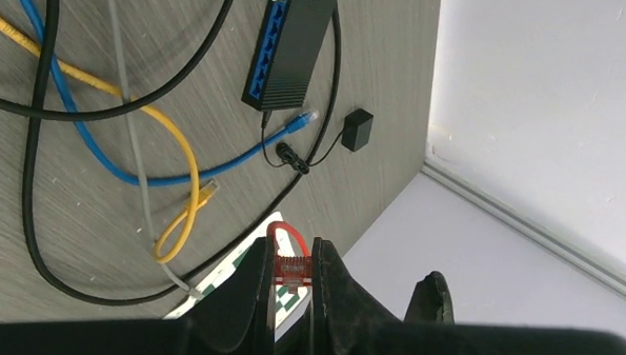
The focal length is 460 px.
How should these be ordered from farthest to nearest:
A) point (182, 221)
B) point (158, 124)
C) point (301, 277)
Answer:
point (182, 221) > point (158, 124) > point (301, 277)

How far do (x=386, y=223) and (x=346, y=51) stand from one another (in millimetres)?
536

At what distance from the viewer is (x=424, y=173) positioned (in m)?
1.06

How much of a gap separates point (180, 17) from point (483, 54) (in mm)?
523

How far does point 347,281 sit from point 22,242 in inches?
13.25

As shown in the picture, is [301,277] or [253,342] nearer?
[253,342]

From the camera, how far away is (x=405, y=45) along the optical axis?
25.90 inches

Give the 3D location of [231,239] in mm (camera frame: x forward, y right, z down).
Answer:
(577, -104, 80)

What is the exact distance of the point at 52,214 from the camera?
1.148ft

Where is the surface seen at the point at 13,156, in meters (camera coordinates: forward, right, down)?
(0.302, -0.205, -0.014)

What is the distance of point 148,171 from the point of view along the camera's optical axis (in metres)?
0.41

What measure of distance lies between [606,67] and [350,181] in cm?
38.7

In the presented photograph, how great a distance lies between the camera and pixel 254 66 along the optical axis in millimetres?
435

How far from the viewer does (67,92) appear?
303mm

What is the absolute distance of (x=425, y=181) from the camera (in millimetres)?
1048

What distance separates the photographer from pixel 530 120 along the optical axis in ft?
2.46

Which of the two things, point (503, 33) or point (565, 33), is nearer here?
point (565, 33)
